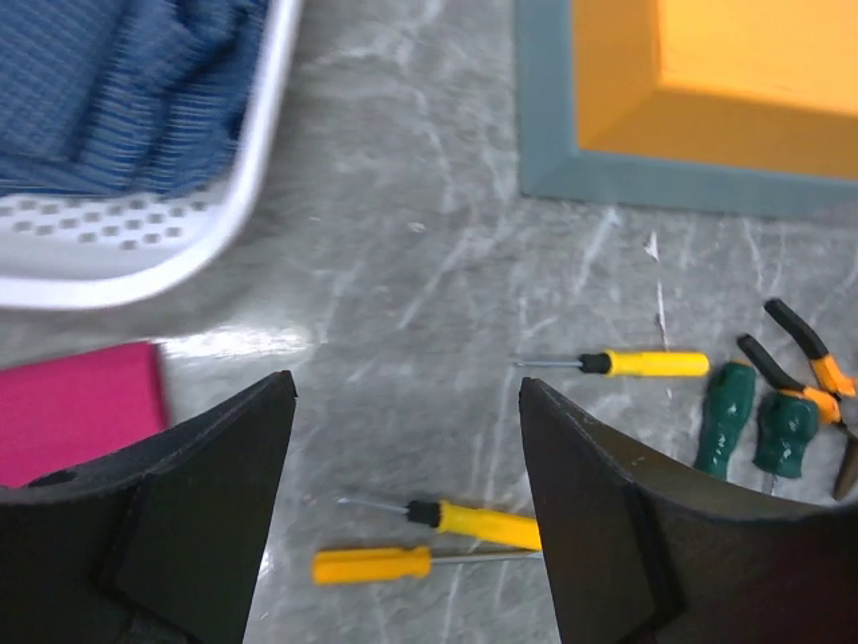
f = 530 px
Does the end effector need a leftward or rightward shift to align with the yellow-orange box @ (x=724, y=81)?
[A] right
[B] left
[A] right
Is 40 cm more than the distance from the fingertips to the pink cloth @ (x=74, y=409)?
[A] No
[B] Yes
[B] Yes
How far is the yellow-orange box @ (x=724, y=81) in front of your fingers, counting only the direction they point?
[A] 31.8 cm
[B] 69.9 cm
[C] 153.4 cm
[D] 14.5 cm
[D] 14.5 cm
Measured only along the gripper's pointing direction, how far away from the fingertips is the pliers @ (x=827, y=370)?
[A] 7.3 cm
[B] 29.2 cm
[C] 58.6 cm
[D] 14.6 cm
[D] 14.6 cm
